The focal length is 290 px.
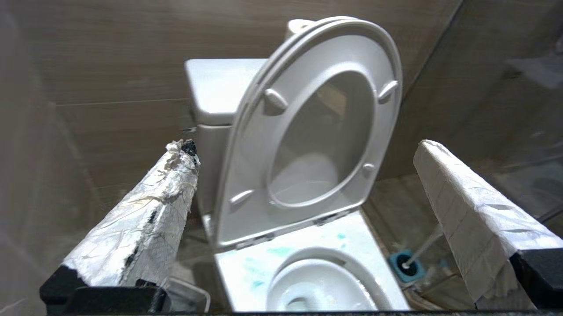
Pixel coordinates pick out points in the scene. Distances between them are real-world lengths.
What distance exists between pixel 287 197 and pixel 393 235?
75.2 centimetres

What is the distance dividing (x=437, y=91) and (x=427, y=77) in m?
0.126

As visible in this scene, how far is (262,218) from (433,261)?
650 millimetres

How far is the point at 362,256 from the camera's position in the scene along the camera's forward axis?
2.299 feet

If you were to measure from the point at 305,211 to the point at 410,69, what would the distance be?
0.604 meters

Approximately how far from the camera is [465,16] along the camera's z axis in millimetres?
804

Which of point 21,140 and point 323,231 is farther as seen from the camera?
point 323,231

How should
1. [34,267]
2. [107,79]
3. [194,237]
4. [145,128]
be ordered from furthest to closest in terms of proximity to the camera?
1. [194,237]
2. [145,128]
3. [107,79]
4. [34,267]

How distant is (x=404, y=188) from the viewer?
1394 millimetres

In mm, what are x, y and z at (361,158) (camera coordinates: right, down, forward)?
(172, -11, 633)

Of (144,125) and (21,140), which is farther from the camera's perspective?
(144,125)

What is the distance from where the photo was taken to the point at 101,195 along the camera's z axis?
902mm

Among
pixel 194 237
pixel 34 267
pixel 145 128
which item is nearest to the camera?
pixel 34 267

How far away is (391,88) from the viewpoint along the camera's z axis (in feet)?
1.718

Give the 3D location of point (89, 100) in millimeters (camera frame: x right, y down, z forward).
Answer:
(-452, -147, 657)

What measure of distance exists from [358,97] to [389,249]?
0.828 metres

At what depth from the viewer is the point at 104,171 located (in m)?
0.834

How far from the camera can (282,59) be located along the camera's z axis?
1.319 ft

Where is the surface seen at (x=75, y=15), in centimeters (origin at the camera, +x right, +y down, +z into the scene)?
(-38.7, -27.7, 52.4)

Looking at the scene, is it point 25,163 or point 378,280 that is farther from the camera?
point 378,280

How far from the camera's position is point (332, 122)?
1.784 feet

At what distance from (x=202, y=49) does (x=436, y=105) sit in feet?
2.878

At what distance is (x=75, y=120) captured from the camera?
0.682m
